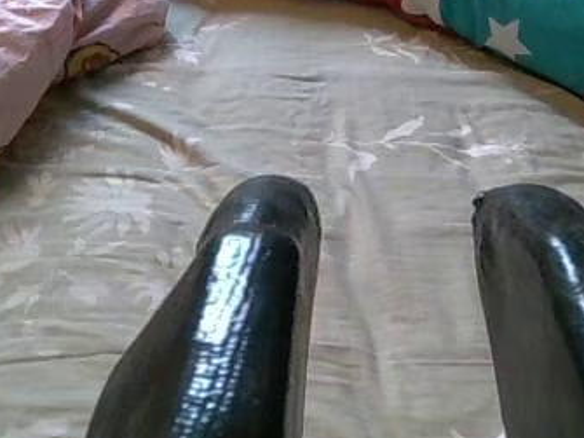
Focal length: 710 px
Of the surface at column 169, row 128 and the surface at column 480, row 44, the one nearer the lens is the surface at column 169, row 128.
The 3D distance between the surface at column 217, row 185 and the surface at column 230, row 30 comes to 33.0 cm.
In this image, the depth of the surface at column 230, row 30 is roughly 92.4 cm.
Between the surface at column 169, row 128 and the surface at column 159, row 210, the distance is 13.7 cm.
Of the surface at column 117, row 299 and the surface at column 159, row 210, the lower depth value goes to the surface at column 117, row 299.
